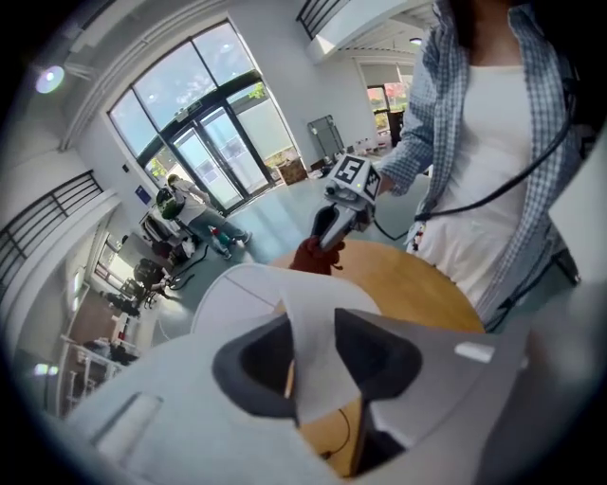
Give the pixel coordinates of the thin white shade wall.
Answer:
[317, 364]

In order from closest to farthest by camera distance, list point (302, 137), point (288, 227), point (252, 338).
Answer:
point (252, 338), point (288, 227), point (302, 137)

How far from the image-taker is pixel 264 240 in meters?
2.04

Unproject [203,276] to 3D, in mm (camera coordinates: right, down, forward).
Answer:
(-1788, 599, 2071)

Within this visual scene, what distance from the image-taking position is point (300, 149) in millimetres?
2769

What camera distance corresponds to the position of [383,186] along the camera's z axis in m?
0.31

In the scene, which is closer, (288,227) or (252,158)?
(288,227)

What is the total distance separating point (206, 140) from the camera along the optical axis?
88.50 inches

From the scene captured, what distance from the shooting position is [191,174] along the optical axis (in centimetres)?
249.6

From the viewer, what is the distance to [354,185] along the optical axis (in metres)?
0.24

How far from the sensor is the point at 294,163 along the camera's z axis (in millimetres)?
2842

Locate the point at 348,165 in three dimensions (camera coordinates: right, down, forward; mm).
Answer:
(77, -147, 252)

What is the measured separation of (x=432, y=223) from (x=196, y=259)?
139.03 inches

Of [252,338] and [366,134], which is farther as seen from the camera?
[366,134]

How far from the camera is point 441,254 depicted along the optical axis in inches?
11.67

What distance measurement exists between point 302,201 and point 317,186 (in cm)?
47.5

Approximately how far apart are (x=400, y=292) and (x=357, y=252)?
0.644 ft

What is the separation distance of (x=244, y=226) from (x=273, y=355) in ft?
9.06
